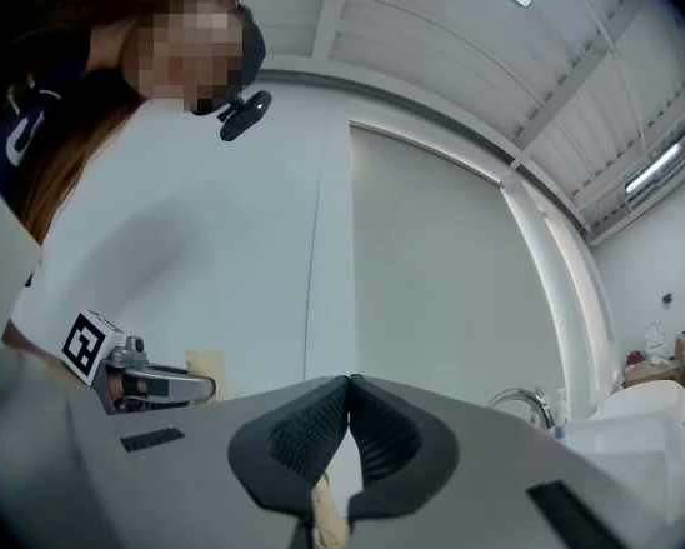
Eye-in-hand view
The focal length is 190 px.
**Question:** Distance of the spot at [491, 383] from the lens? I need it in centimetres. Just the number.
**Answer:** 62

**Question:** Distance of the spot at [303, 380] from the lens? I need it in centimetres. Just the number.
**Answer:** 29

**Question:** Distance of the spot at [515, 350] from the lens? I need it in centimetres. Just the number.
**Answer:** 73

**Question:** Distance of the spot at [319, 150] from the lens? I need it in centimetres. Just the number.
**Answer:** 59

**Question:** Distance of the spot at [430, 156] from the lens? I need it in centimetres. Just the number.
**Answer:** 125

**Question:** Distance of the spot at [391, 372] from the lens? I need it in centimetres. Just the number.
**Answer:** 52

